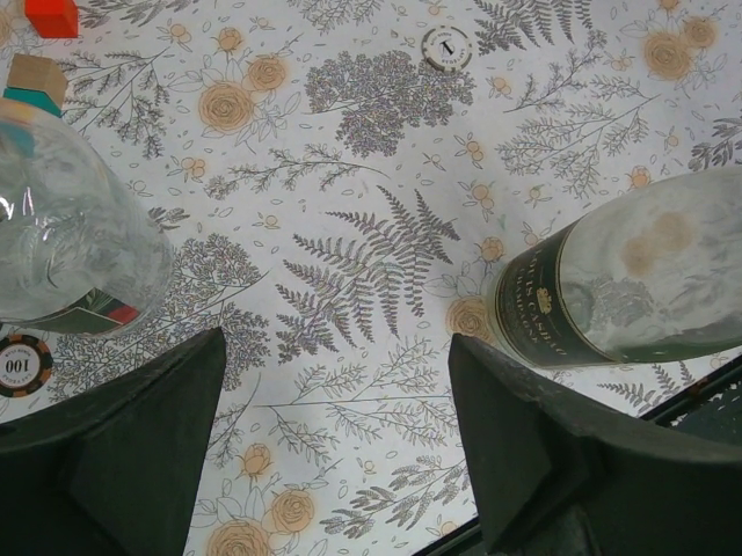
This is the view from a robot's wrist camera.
Q: Does moving the poker chip at (17,358) to the image centre require decreasing its x-coordinate?
A: no
Q: If the poker chip at (17,358) and the open-necked wine bottle at (690,266) swapped places, would the poker chip at (17,358) end up closer to the camera than it is now?
A: yes
Q: From the camera's view, if a tape measure were pulled out from the gripper to reach the open-necked wine bottle at (690,266), which way would it extend, left or right?
A: right
Q: Moving straight at a fixed speed, which of the open-necked wine bottle at (690,266) or the poker chip at (17,358) would take the camera more seconds to touch?
A: the poker chip
Q: Putting the poker chip at (17,358) and the open-necked wine bottle at (690,266) in a lunchbox without changing their sideways order in the image, on which side does the poker chip at (17,358) end up: right or left?
A: left
